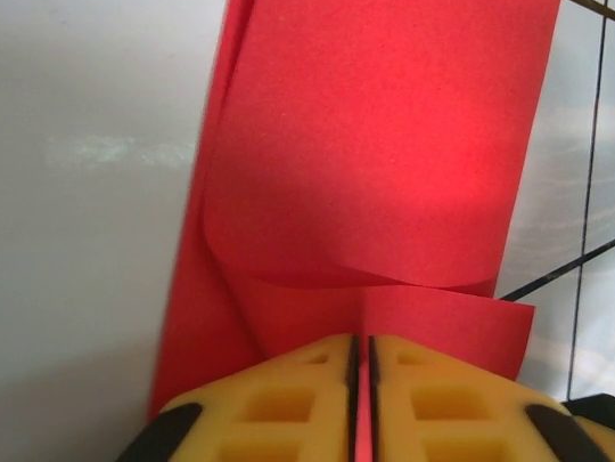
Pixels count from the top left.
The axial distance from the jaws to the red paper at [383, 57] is 2.7 cm.
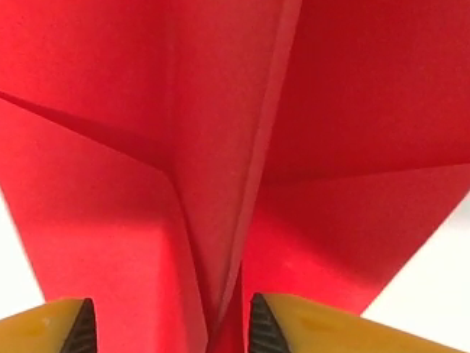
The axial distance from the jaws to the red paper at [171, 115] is 4.3 cm.
